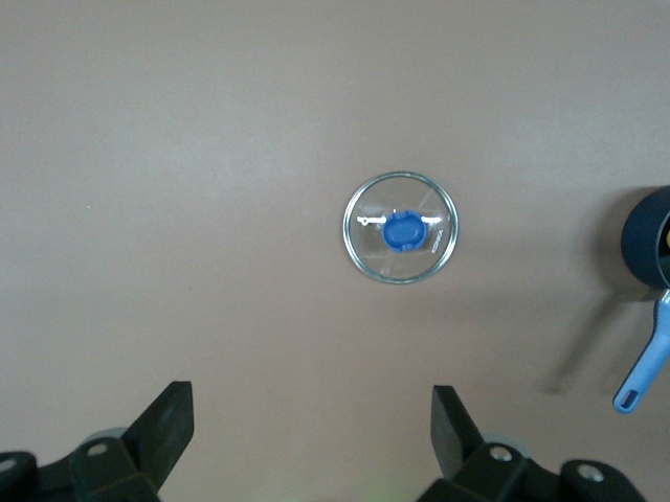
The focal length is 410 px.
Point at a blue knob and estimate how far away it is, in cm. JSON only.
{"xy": [403, 232], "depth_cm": 56.8}
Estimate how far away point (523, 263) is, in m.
0.62
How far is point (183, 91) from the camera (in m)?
0.61
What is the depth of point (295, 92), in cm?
60.4
